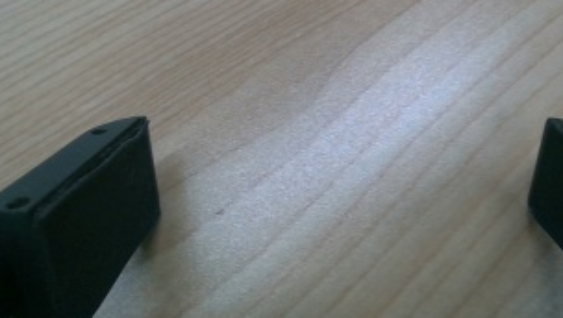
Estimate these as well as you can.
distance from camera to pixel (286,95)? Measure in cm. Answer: Around 10.9 cm.
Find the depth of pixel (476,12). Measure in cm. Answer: About 11.5 cm from the camera.
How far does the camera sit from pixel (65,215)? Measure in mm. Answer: I'd say 64 mm.
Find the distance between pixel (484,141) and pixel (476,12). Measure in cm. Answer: 4.3 cm or so.
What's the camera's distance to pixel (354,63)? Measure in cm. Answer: Looks like 11.1 cm.
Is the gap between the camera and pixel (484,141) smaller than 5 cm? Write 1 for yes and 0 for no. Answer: 0
